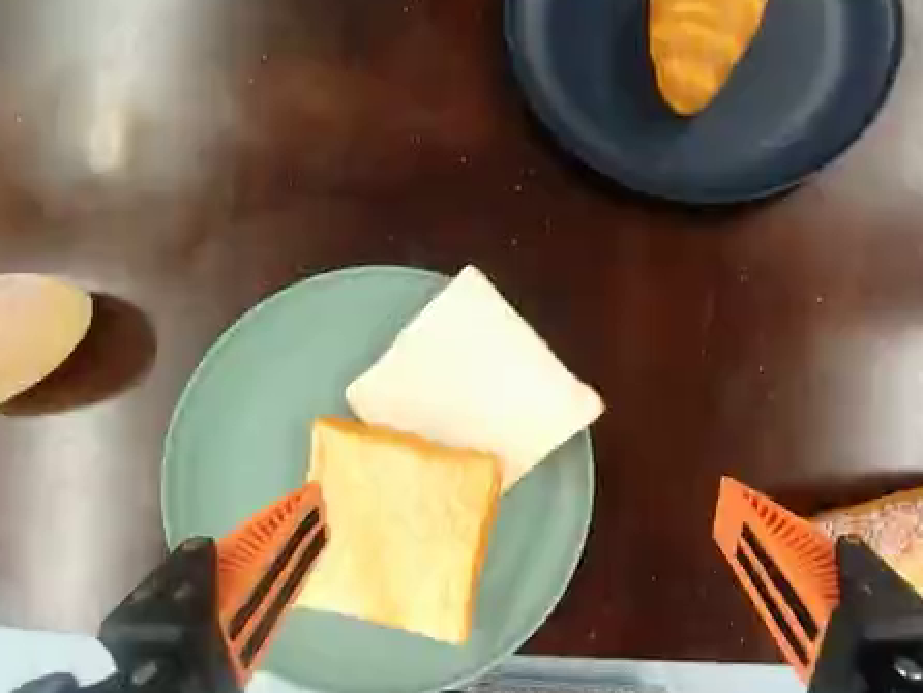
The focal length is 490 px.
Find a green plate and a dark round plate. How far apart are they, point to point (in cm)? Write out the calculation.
Green plate: at (278, 371), depth ≈ 31.5 cm
Dark round plate: at (812, 81), depth ≈ 32.0 cm
Difference in the image plane ≈ 39.6 cm
Depth difference = 32.0 − 31.5 = 0.5 cm
Straight-line distance = √(difference in the image plane² + depth difference²) = √(39.6² + 0.5²) = 39.6 cm
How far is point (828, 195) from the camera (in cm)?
32.1
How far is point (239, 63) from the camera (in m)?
0.333
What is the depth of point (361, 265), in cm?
32.6
